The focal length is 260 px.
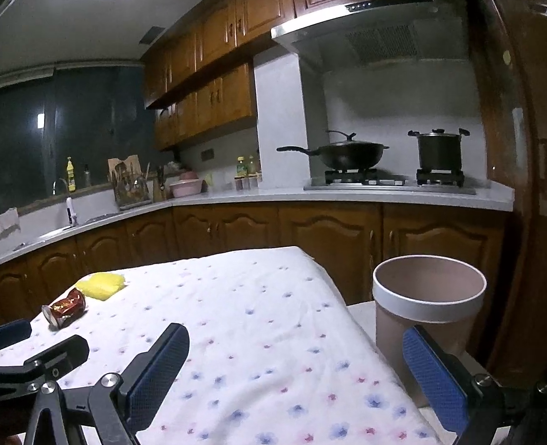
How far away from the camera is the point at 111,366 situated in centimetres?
24.5

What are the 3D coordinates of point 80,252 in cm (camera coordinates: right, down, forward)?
(-110.6, 13.1, 114.9)

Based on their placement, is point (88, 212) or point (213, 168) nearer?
point (88, 212)

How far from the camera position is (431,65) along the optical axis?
3.236 feet

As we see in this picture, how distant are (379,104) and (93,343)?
1.522 metres

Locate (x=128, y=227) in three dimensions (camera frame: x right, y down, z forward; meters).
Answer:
(-0.901, 0.011, 1.417)

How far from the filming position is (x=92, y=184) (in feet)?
5.376

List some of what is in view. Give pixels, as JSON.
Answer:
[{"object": "trash bin", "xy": [428, 299]}]

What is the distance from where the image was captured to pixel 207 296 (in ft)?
1.437

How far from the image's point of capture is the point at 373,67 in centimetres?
118.5

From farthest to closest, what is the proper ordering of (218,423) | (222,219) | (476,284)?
1. (222,219)
2. (476,284)
3. (218,423)

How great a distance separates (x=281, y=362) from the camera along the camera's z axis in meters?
0.248

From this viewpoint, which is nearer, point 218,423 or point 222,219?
point 218,423

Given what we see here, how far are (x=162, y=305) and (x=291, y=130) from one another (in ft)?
3.778

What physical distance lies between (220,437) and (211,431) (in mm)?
11

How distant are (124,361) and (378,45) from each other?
1.490m

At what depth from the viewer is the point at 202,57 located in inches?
55.72

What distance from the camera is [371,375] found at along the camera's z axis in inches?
8.07
